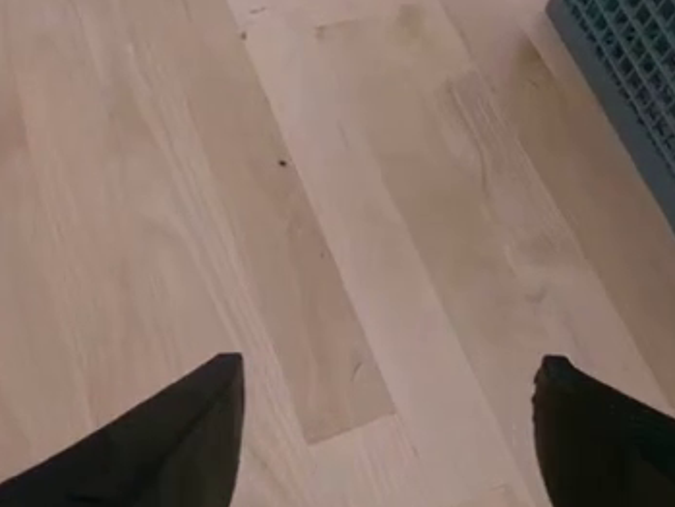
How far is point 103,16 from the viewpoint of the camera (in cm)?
40.3

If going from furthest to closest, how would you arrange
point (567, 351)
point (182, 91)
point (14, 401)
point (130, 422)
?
1. point (182, 91)
2. point (567, 351)
3. point (14, 401)
4. point (130, 422)

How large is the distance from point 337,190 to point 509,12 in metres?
0.197

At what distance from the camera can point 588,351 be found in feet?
1.103

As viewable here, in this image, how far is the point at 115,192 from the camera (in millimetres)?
348

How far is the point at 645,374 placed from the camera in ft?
1.094

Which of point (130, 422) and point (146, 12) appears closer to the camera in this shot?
point (130, 422)

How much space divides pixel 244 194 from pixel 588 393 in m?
0.287

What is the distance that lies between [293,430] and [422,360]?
3.01 inches

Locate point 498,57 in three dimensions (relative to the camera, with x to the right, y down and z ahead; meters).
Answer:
(0.108, -0.132, 0.424)

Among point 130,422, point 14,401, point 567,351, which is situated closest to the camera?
point 130,422

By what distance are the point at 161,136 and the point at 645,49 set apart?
11.41 inches

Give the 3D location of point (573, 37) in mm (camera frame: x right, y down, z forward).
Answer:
(159, -145, 423)

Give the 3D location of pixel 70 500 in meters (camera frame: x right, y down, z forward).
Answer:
(-0.025, 0.023, 0.056)

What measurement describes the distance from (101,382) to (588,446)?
0.879ft

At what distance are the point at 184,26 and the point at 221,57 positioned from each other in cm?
3.5

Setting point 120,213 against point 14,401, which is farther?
point 120,213

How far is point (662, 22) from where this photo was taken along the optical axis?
1.133 ft

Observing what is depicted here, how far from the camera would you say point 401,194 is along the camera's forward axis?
367mm

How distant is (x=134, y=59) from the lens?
1.281 ft

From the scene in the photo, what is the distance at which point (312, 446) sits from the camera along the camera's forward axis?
0.981 ft

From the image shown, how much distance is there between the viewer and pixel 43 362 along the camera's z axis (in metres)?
0.303

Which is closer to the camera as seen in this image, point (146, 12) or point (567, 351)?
point (567, 351)
